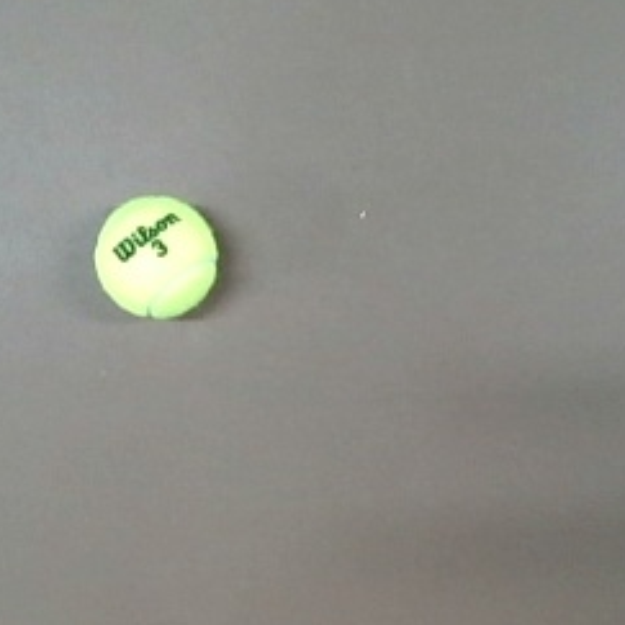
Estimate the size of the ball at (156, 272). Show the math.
Real size: about 6.6 cm
Edges: (156, 196), (156, 317)
Size in pixels = 317 - 196 = 121 px
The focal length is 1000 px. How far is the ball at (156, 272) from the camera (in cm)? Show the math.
Distance = focal length * real size / size in pixels = 1000 * 6.6 / 121 = 54.5 cm
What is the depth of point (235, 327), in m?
0.61
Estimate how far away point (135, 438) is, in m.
0.62
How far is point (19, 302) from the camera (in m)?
0.61
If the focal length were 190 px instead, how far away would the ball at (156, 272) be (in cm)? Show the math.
Distance = focal length * real size / size in pixels = 190 * 6.6 / 121 = 10.4 cm
